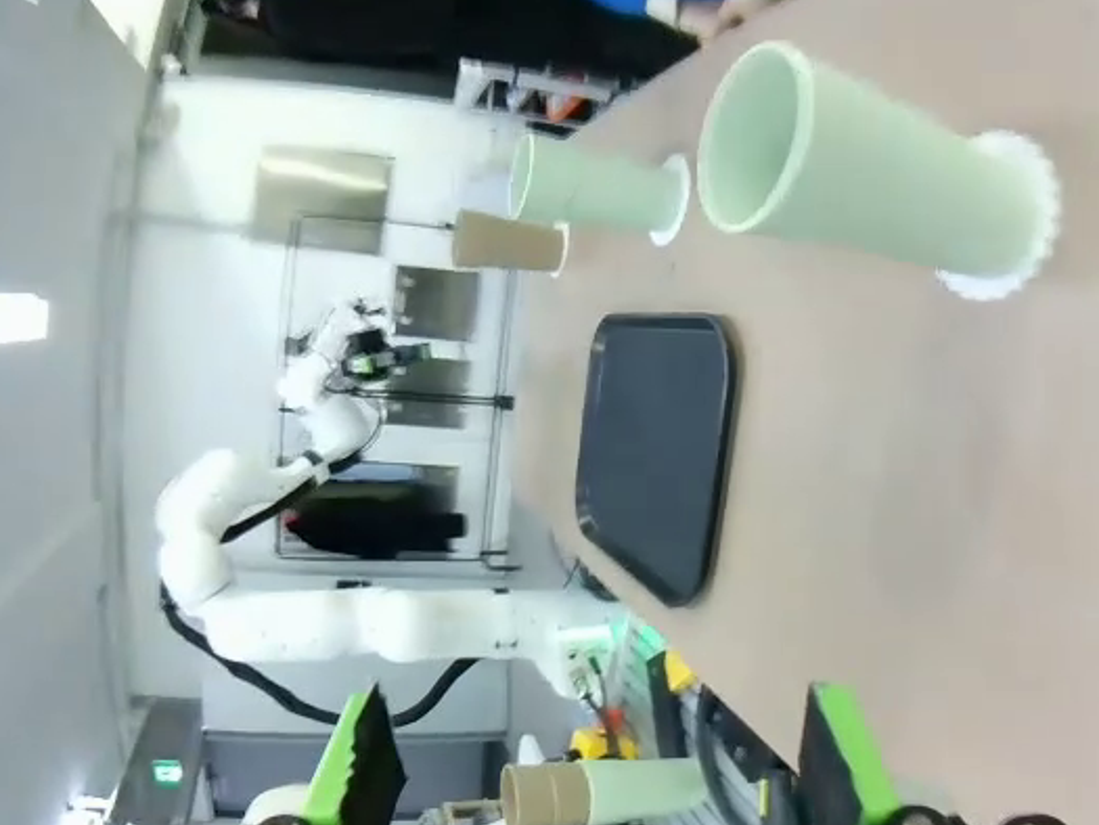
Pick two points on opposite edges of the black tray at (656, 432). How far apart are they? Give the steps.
True span ≈ 26.0 cm
Edge pixels: (639, 581), (669, 317)
Span in pixels = √((669 − 639)² + (581 − 317)²) = 266 px
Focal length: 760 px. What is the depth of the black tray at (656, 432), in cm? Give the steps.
Distance = focal length × true span / span in pixels = 760 × 26.0 / 266 = 74.3 cm
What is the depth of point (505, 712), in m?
5.154
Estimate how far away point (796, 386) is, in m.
0.526
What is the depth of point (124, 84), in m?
3.044
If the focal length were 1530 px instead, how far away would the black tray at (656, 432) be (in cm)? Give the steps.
Distance = focal length × true span / span in pixels = 1530 × 26.0 / 266 = 149.5 cm
